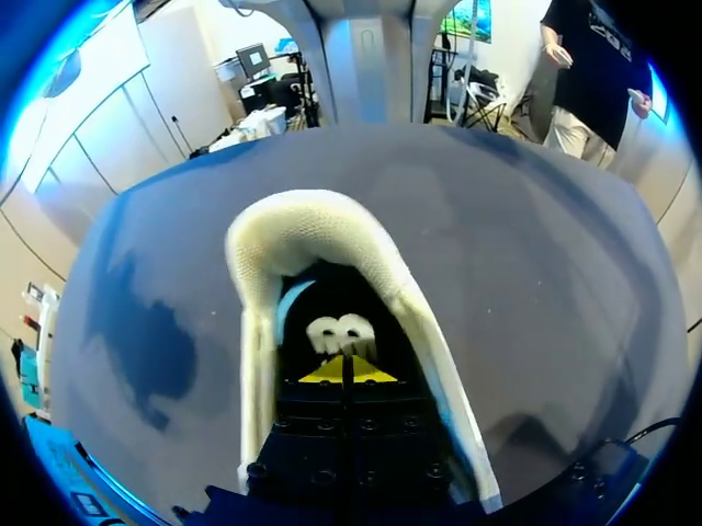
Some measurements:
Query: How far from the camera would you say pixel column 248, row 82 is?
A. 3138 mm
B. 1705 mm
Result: B
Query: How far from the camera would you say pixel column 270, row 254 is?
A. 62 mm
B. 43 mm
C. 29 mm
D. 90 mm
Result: A
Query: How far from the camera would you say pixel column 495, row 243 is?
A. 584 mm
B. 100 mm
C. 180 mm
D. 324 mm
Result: C
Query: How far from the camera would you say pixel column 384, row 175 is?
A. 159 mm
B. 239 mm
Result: B
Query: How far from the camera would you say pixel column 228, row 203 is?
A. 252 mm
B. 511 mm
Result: A
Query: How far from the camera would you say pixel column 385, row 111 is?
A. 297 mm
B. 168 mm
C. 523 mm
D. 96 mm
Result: C
